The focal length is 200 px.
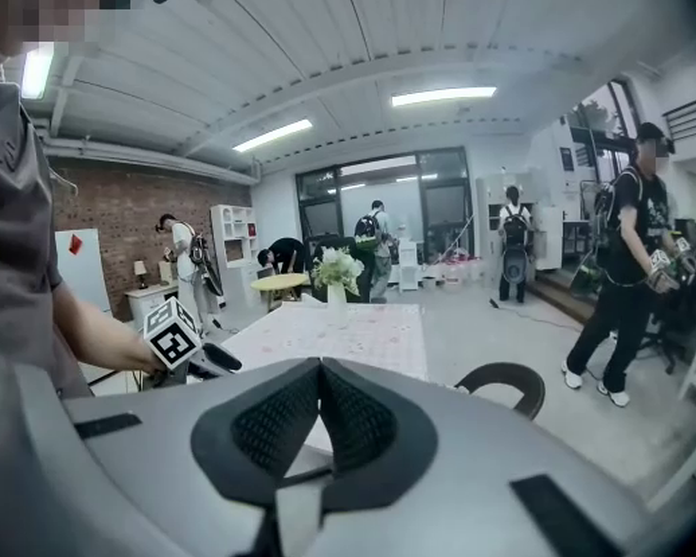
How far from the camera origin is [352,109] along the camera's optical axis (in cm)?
237.1

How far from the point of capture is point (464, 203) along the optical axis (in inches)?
138.25

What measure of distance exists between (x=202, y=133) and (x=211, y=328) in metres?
2.879

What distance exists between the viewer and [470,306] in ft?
8.871

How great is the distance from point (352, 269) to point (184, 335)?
0.535m

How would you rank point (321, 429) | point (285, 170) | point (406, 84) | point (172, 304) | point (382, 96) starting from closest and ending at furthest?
point (172, 304) → point (321, 429) → point (406, 84) → point (382, 96) → point (285, 170)

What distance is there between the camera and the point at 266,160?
372.8cm

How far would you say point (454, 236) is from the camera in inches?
145.14

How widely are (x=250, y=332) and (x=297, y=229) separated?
3716mm

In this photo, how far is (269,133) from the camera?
207.1 centimetres

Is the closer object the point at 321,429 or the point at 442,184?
the point at 321,429

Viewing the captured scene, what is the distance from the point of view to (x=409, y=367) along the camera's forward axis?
1.752 ft

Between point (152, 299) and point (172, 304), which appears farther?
point (152, 299)

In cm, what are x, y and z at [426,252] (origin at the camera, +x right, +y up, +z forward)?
(153.0, 49.0, 384.8)

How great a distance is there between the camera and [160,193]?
2.125 metres

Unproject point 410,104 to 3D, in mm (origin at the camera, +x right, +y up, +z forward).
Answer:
(985, 2476, 2319)

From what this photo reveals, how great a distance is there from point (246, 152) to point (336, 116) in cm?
186.3

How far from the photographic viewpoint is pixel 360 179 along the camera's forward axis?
384.8 cm

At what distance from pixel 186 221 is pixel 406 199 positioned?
4.026m

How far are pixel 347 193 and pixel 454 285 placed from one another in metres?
2.716

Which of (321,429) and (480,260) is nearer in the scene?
(321,429)

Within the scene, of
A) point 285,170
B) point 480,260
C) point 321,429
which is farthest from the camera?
point 285,170

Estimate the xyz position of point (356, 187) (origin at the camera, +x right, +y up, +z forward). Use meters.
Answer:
(0.208, 1.844, 3.910)
